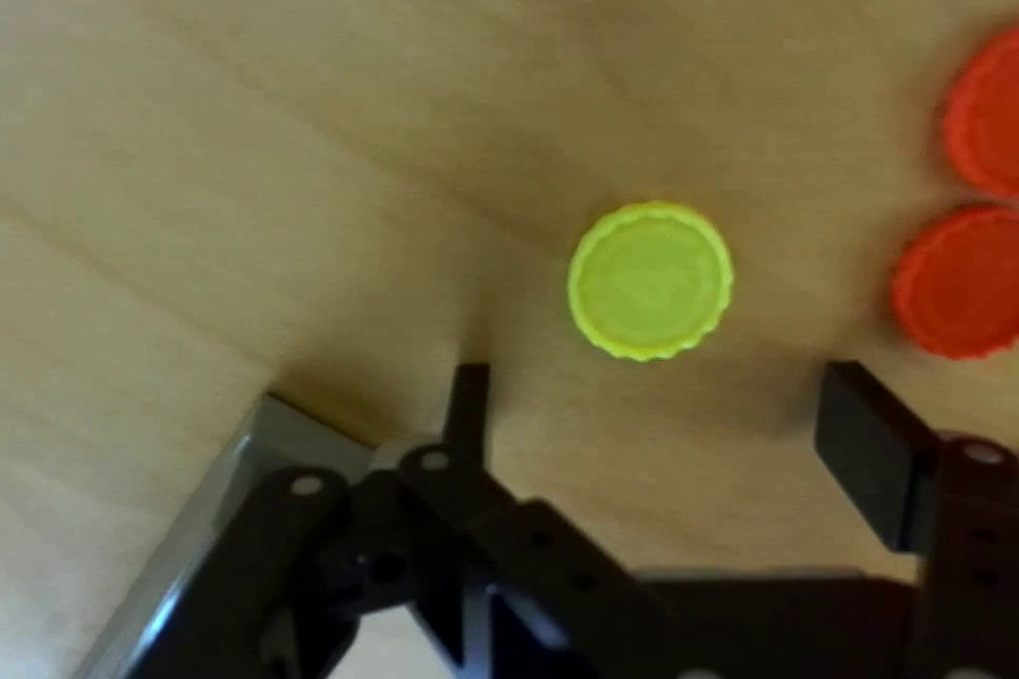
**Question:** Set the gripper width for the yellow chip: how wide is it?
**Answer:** 0.032 m

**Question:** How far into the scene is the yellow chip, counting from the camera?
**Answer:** 0.149 m

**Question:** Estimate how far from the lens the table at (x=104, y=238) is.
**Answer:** 0.152 m

